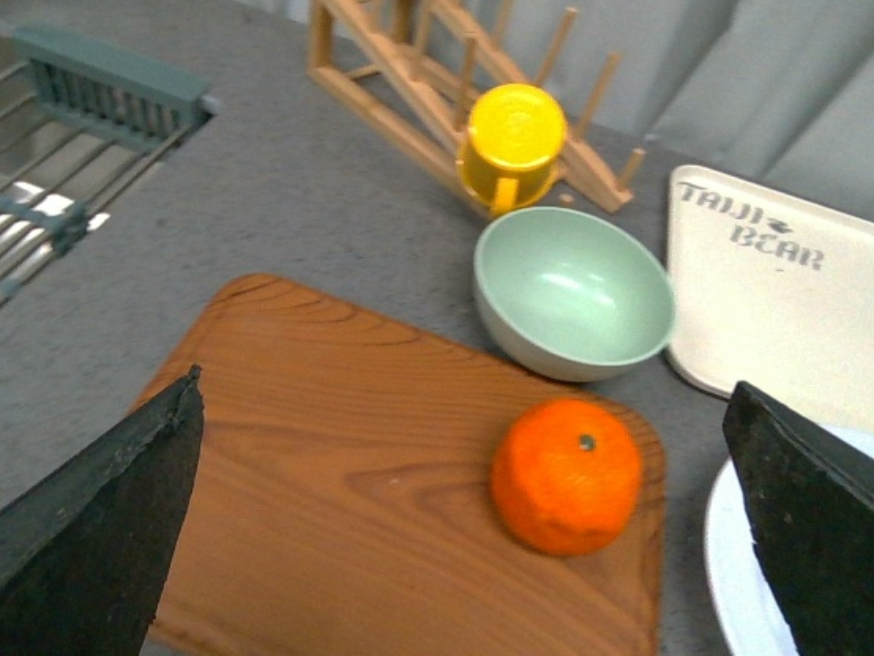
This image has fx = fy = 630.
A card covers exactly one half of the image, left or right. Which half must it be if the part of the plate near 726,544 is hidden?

right

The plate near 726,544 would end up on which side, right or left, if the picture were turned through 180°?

left

